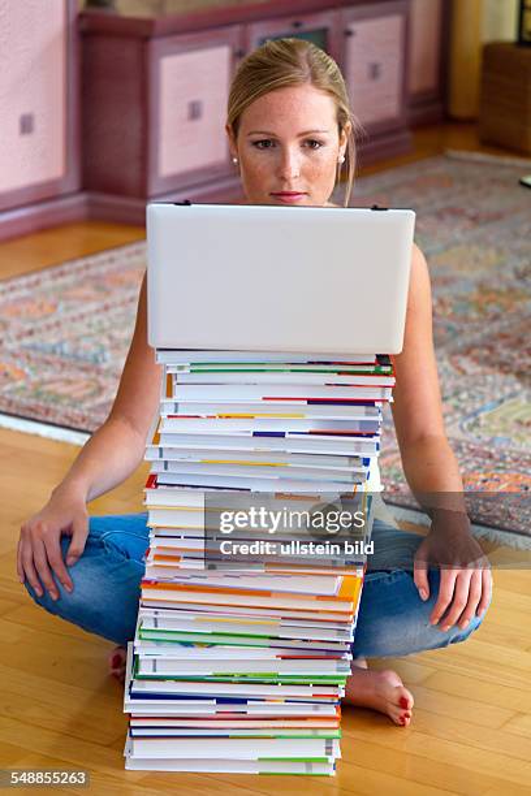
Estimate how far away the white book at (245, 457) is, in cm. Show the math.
Opposite edges: (148, 453), (370, 463)
True size ≈ 29.1 cm
Apparent size = sqrt((370 - 148)^2 + (463 - 453)^2) = 222 px
Focal length ≈ 2010 px
Distance from the camera = focal length * true size / apparent size = 2010 * 29.1 / 222 = 263.5 cm
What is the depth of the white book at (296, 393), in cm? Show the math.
Opposite edges: (174, 392), (391, 392)
True size ≈ 28.2 cm
Apparent size = 391 - 174 = 217 px
Distance from the camera = focal length * true size / apparent size = 2010 * 28.2 / 217 = 261.2 cm
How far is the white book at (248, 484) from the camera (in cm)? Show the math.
Opposite edges: (155, 480), (366, 489)
True size ≈ 27.6 cm
Apparent size = sqrt((366 - 155)^2 + (489 - 480)^2) = 211 px
Distance from the camera = focal length * true size / apparent size = 2010 * 27.6 / 211 = 262.9 cm
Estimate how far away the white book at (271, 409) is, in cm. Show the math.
Opposite edges: (161, 409), (382, 409)
True size ≈ 28.8 cm
Apparent size = 382 - 161 = 221 px
Distance from the camera = focal length * true size / apparent size = 2010 * 28.8 / 221 = 261.9 cm
